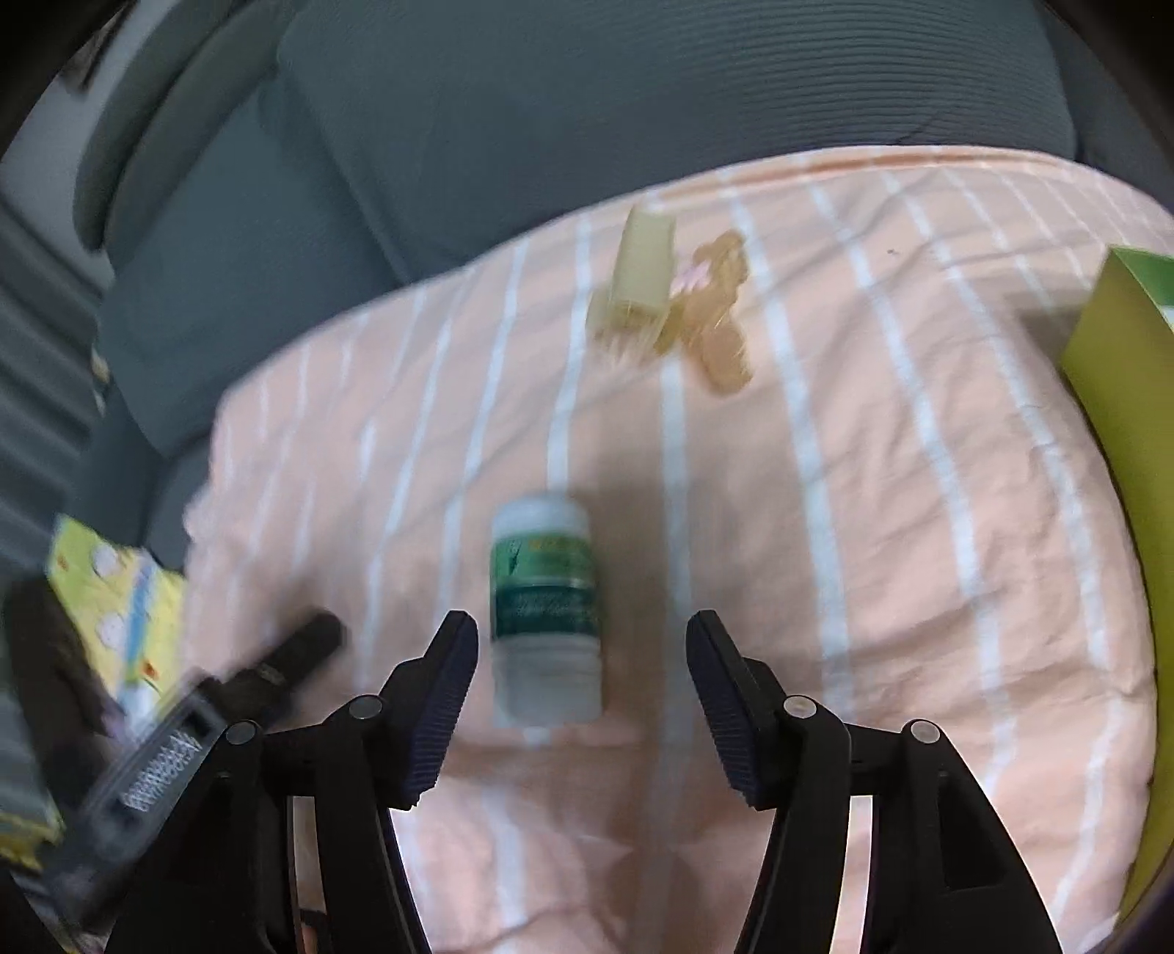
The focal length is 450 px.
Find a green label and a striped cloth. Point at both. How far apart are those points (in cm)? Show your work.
Green label: pixel (540, 574), depth: about 15.8 cm
Striped cloth: pixel (899, 521), depth: about 13.8 cm
Difference in the image plane: about 13.3 cm
Depth difference = 15.8 - 13.8 = 2.0 cm
Distance = sqrt(difference in the image plane^2 + depth difference^2) = sqrt(13.3^2 + 2.0^2) = 13.4 cm
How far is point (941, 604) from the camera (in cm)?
11.8
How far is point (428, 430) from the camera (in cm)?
28.6
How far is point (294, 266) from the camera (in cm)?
34.2
